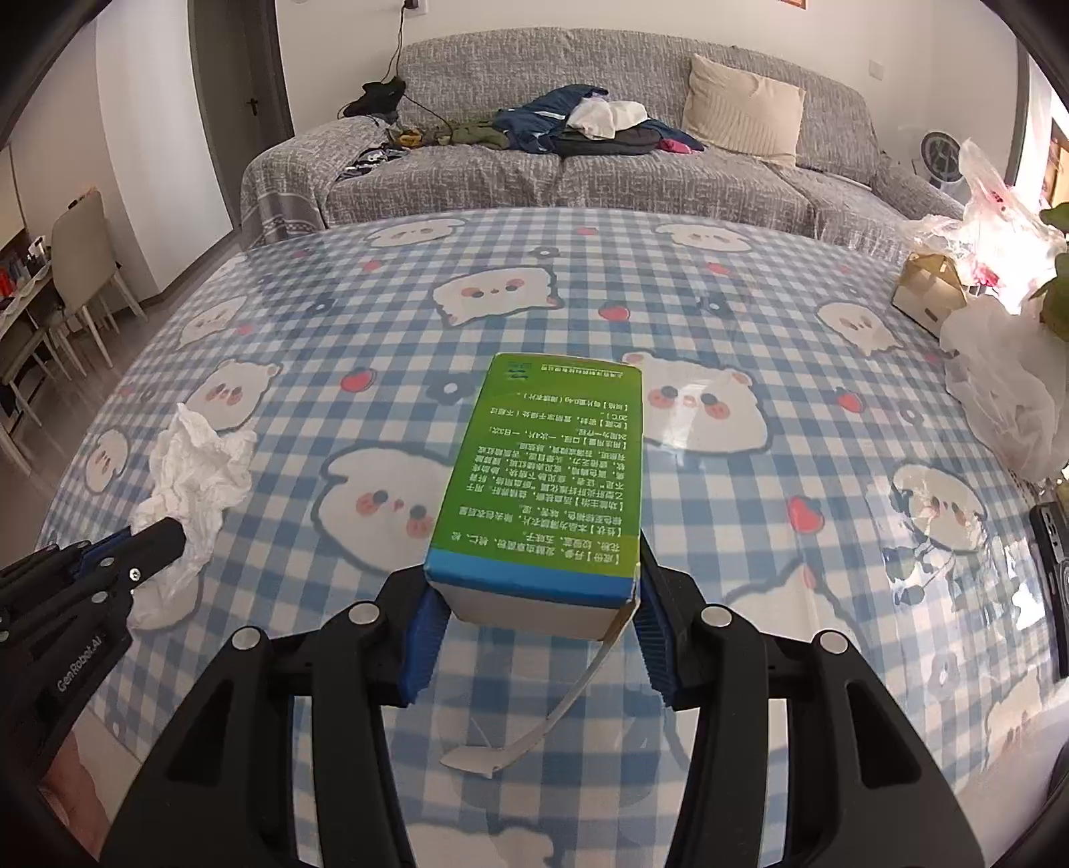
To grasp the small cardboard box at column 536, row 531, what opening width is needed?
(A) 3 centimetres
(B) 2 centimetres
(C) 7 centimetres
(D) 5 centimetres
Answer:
D
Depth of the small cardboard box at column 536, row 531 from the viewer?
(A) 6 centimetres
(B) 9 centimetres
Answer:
B
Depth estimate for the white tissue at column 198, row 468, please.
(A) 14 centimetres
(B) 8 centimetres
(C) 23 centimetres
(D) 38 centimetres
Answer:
A
